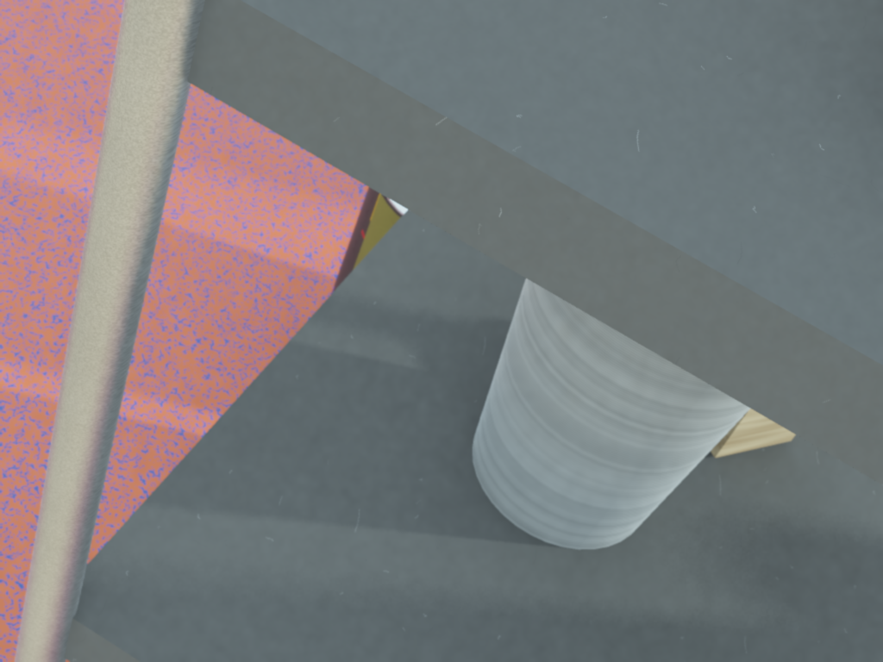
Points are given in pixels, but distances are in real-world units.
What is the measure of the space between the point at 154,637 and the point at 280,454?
63 mm

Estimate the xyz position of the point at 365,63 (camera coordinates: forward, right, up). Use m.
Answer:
(0.193, -0.010, 0.037)

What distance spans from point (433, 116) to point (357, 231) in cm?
38.9

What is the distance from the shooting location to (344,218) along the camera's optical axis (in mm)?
712

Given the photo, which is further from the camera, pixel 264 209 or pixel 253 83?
pixel 264 209

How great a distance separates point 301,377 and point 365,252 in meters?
0.197

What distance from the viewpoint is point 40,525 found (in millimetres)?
286

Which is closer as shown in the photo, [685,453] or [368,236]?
[685,453]

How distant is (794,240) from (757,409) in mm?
24

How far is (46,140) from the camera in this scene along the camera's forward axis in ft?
2.250

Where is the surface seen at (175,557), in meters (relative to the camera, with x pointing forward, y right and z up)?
(0.330, -0.062, -0.053)

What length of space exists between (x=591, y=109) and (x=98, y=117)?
54.7 cm

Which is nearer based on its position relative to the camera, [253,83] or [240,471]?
[253,83]

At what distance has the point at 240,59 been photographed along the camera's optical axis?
0.200 metres

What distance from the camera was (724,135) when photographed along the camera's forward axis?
0.681ft

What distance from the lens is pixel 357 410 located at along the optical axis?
0.377 m

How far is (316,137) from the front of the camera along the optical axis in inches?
7.97

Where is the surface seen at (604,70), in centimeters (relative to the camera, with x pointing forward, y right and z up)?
(21.0, 2.4, 3.9)

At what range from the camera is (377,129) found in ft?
0.645

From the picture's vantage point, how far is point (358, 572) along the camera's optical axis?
343mm

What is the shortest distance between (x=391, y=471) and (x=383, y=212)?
0.671 ft

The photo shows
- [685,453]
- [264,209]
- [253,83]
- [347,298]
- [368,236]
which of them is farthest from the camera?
[264,209]

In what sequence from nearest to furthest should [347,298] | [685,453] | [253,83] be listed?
1. [253,83]
2. [685,453]
3. [347,298]
